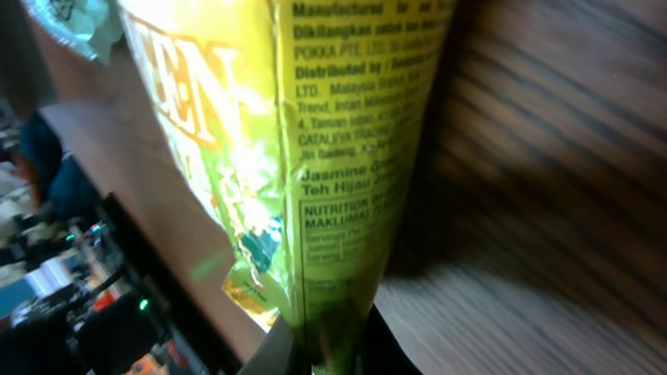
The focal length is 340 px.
The sideways and vertical offset from the gripper's axis to the packet at (288, 81) is 1 centimetre to the left and 6 centimetres up.
The camera sees the packet at (288, 81) at a depth of 5 centimetres.
